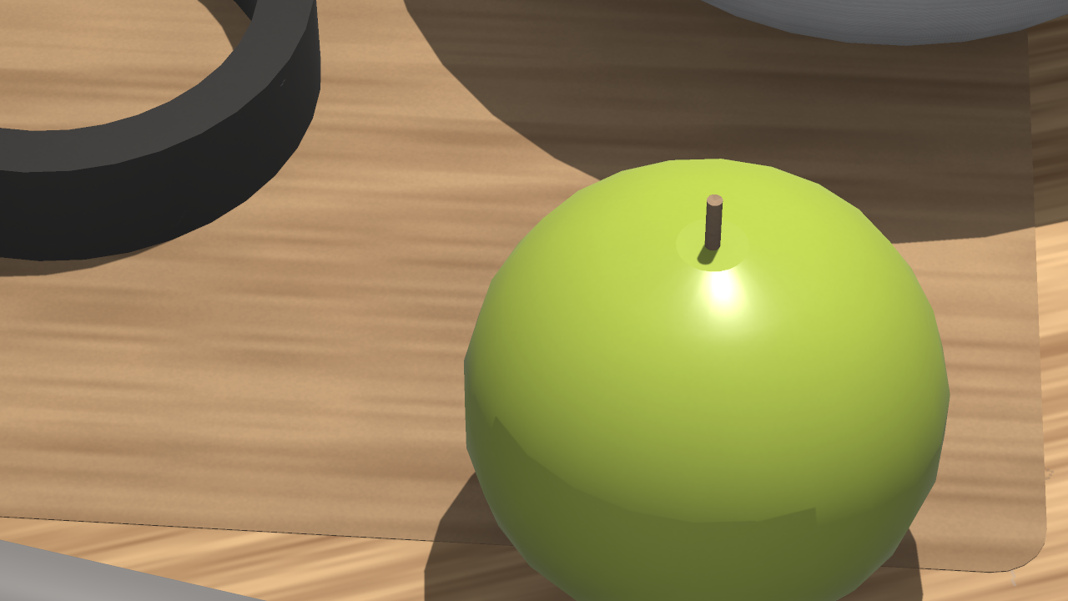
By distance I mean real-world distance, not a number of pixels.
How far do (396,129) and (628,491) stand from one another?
0.495 feet

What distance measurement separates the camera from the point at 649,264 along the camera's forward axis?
51.0cm

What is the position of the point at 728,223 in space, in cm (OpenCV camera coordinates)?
(3.1, -1.2, 51.4)

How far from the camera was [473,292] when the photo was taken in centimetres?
60.5

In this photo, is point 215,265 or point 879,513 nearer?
point 879,513

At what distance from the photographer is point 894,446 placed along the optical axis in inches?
20.12

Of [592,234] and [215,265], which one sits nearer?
[592,234]

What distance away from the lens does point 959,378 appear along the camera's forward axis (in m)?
0.590

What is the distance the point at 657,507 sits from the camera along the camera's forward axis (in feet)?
1.650

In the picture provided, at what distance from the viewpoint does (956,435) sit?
58.1 centimetres

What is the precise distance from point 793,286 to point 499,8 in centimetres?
16.7

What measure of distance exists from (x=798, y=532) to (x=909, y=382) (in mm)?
30

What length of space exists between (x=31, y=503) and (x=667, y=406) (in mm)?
133

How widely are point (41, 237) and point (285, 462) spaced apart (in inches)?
2.72

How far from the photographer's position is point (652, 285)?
1.664 feet

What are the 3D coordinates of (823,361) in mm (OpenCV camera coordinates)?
(45, 10, 503)

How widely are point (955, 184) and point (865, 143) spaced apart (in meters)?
0.020

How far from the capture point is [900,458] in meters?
0.513

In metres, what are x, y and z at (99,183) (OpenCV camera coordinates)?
(-0.080, -0.022, 0.597)

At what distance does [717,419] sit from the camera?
1.638 feet

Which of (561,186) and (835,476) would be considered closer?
(835,476)
